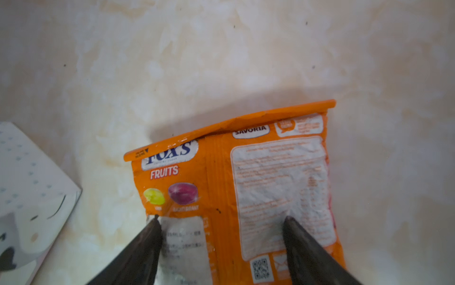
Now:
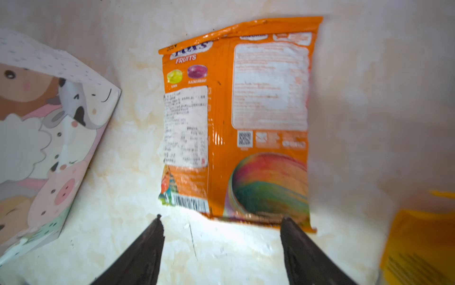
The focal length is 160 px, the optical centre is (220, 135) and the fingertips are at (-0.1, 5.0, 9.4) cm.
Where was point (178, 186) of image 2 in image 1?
out of view
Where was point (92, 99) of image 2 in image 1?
[32, 224]
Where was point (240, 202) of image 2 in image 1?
out of view
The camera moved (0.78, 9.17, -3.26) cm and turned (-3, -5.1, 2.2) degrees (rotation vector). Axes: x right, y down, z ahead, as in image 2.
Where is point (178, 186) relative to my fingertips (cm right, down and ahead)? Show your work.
Same point in image 1: out of view, so can't triangulate
Estimated depth ≈ 12.8 cm
Right of the camera ≈ -3.4 cm
Down from the camera ≈ 3.8 cm
From the fingertips = (right, down, depth) - fingertips = (-3.4, 3.8, 12.8) - (-0.1, 5.0, 9.4) = (-3.3, -1.2, 3.4) cm
Would closing now pinch that exact spot? no
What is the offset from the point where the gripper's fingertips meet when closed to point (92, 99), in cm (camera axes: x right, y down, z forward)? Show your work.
Same point in image 1: (32, 224)
Lens distortion: small
With the camera's turn undone = (32, 224) rotated by (3, 5.1, -2.2) degrees = (70, 212)
Parallax in y = 212 - 99 = 113 px
Pixels from centre = 212 - 135 = 77 px
Depth = (focal length * move down - pixels from centre * move ahead) / parallax = (160 * 9.17 - 77 * (-3.26)) / 113 = (1467.2 - (-251.02)) / 113 = 1718.22 / 113 = 15.2 cm
Right of the camera ≈ -12.2 cm
Down from the camera ≈ -3.2 cm
From the fingertips = (right, down, depth) - fingertips = (-12.2, -3.2, 15.2) - (-0.1, 5.0, 9.4) = (-12.1, -8.2, 5.8) cm
Would closing now pinch that exact spot? no
